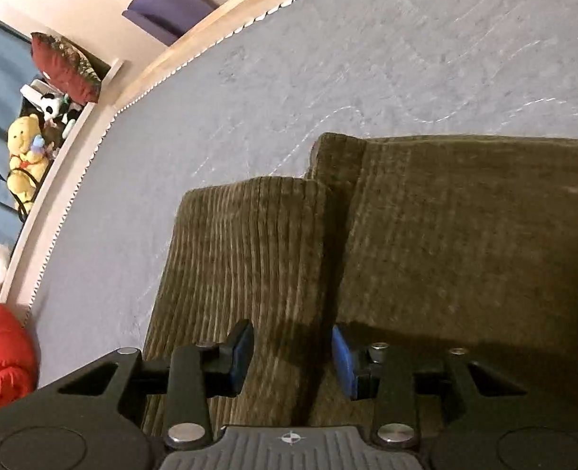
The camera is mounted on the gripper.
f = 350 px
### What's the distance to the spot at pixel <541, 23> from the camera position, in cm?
18.6

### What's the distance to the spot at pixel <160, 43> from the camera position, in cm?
130.0

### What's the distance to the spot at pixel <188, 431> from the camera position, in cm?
5.5

